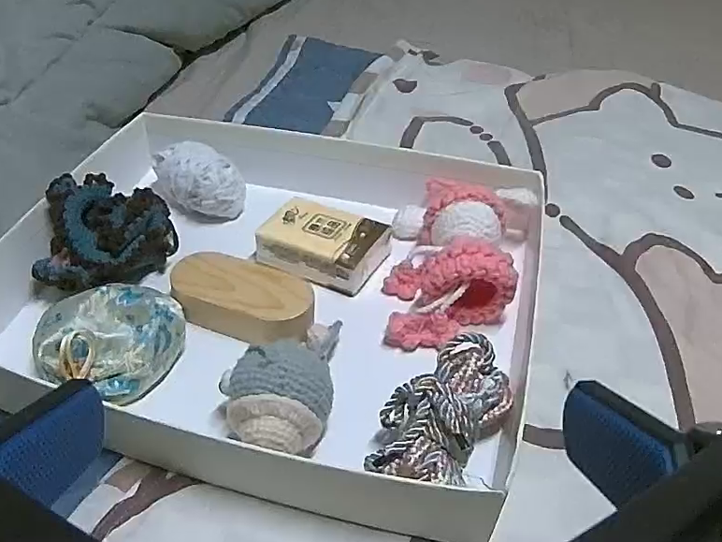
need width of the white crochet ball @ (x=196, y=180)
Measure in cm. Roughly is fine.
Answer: Close to 5 centimetres.
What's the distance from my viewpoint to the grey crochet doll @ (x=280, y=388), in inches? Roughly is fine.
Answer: About 12 inches.
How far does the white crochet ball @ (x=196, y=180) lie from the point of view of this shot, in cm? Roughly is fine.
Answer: Roughly 47 centimetres.
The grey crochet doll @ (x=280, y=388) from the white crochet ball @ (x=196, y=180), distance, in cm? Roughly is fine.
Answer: I get 20 centimetres.
